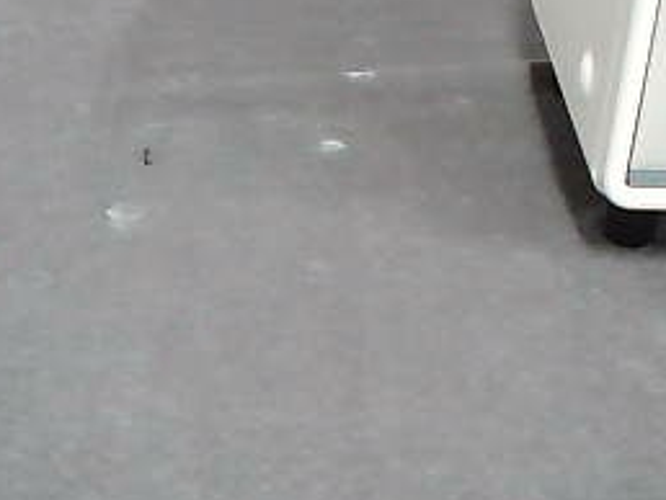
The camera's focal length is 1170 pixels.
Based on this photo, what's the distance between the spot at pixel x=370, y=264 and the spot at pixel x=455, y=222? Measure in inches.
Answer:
1.8
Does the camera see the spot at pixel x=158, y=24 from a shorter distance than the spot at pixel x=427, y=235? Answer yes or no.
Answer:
no
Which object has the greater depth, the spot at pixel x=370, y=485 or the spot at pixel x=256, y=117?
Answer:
spot at pixel x=256, y=117
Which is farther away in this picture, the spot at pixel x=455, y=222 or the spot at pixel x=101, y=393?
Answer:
spot at pixel x=455, y=222
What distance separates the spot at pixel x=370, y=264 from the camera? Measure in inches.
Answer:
16.0
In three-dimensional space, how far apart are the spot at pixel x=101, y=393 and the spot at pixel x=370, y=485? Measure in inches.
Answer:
3.4
